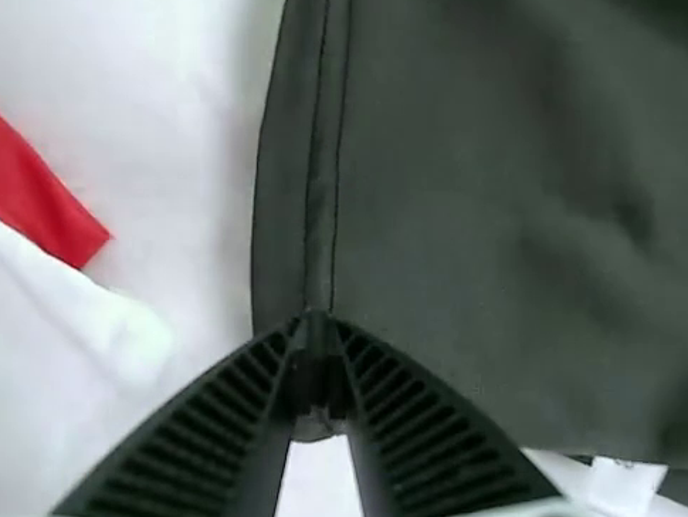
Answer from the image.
How far from the camera would you say the shirt at (542, 154) is?
1: 5 cm
2: 15 cm
3: 9 cm
-> 2
What's the spatial distance between the point at (178, 277) and the point at (297, 101)?
1: 3 cm
2: 5 cm
-> 2
What's the distance from my viewpoint to the point at (278, 514)?
1: 32 cm
2: 9 cm
3: 17 cm
4: 60 cm
-> 3
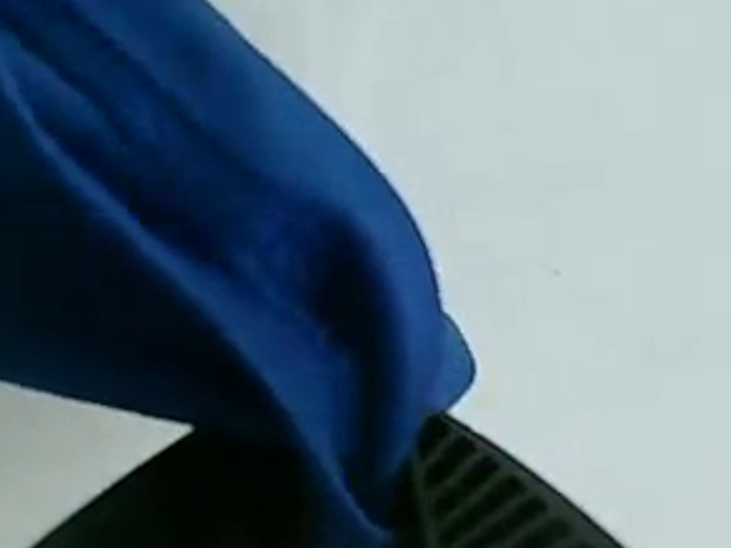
How far from the camera would you say the point at (657, 3) is?
1: 45 cm
2: 11 cm
3: 22 cm
4: 5 cm
-> 3
What's the spatial distance between the point at (199, 449) and the point at (506, 156)?
1: 11 cm
2: 23 cm
-> 1
What's the distance from my viewpoint to the point at (199, 449)?
1: 3 cm
2: 6 cm
3: 13 cm
4: 1 cm
-> 3
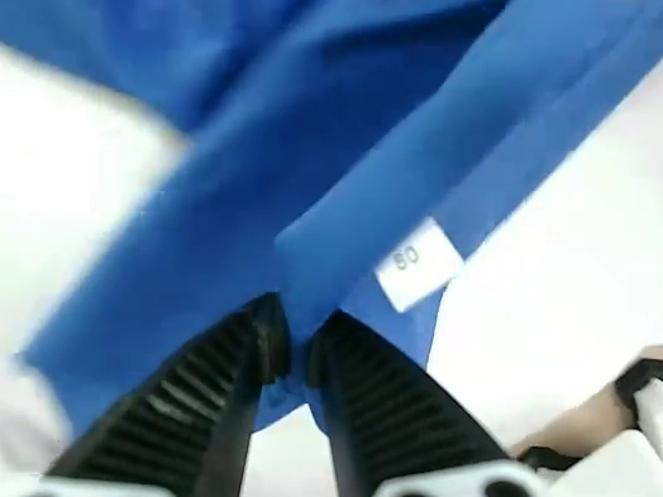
How far from the camera would you say the point at (114, 302) is?
1: 19 cm
2: 9 cm
-> 1
What's the spatial distance between the blue shirt at (297, 118) and the point at (628, 280)?
1: 6 cm
2: 12 cm
-> 2
What's the distance from my viewpoint to the blue shirt at (297, 118)?
1: 27 cm
2: 16 cm
-> 2
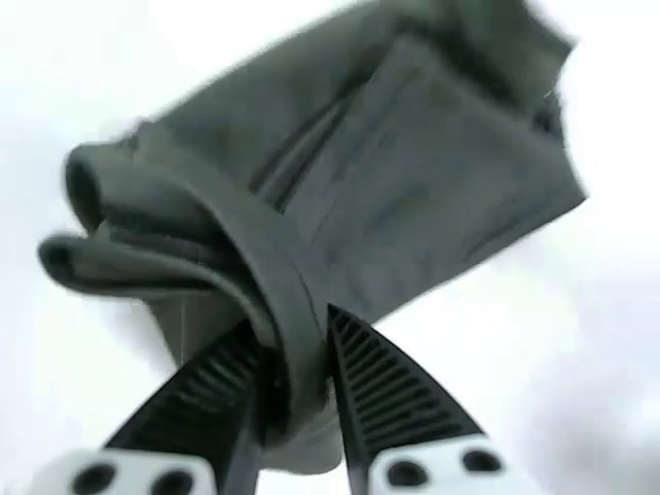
How far from the camera would you say the point at (619, 136) is?
1: 21 cm
2: 37 cm
3: 116 cm
4: 66 cm
-> 1
What's the spatial distance between the dark grey shirt at (411, 196) and the point at (123, 415)?
1: 39 cm
2: 18 cm
-> 2
What's the distance from my viewpoint to the point at (541, 441)?
1: 40 cm
2: 24 cm
-> 2
